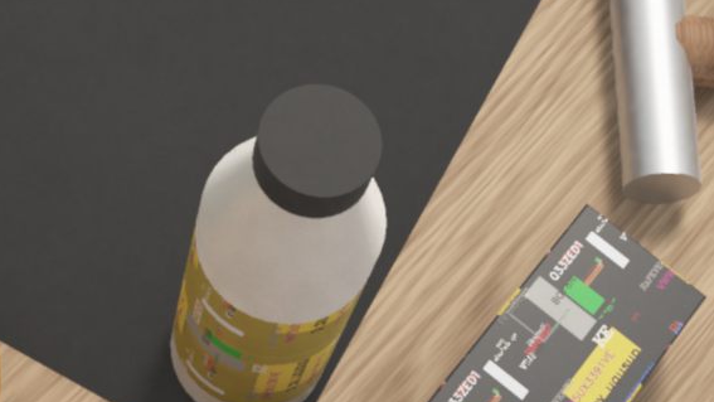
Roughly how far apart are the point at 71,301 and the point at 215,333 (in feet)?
0.273

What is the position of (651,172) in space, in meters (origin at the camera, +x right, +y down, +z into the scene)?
(0.099, -0.010, 0.579)

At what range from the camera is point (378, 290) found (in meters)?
0.571

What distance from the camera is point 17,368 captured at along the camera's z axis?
21.32 inches

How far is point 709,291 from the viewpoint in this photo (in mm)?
592

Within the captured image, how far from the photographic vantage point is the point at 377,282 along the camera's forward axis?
0.572 m

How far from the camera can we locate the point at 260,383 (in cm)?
51.0

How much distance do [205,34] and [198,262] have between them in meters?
0.151

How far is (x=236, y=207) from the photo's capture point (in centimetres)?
43.8

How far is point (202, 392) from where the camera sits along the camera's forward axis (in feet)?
1.757

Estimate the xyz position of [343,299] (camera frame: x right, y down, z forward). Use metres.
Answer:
(-0.004, 0.026, 0.459)

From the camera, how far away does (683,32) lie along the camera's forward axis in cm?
60.2

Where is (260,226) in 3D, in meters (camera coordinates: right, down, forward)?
(-0.024, 0.006, 0.433)

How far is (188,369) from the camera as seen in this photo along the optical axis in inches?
20.91
